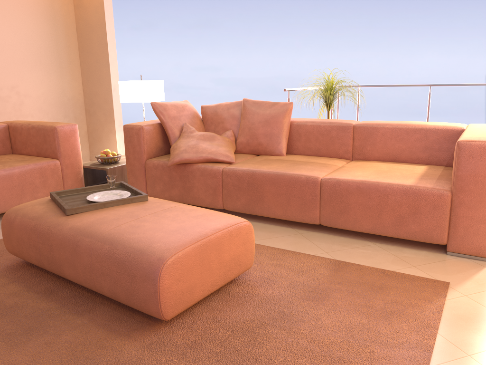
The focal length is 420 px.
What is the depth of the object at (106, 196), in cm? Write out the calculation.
Opposite edges: (86, 198), (129, 192)
Physical span ~ 24.9 cm
Apparent span = sqrt((129 - 86)**2 + (198 - 192)**2) = 43 px
Distance from the camera = focal length * physical span / apparent span = 420 * 24.9 / 43 = 243.2 cm
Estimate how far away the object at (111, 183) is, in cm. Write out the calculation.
Opposite edges: (111, 174), (111, 189)
Physical span ~ 9.2 cm
Apparent span = 189 - 174 = 15 px
Distance from the camera = focal length * physical span / apparent span = 420 * 9.2 / 15 = 257.6 cm
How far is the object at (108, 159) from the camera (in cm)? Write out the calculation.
Opposite edges: (95, 157), (121, 156)
Physical span ~ 24.8 cm
Apparent span = sqrt((121 - 95)**2 + (157 - 156)**2) = 26 px
Distance from the camera = focal length * physical span / apparent span = 420 * 24.8 / 26 = 400.6 cm
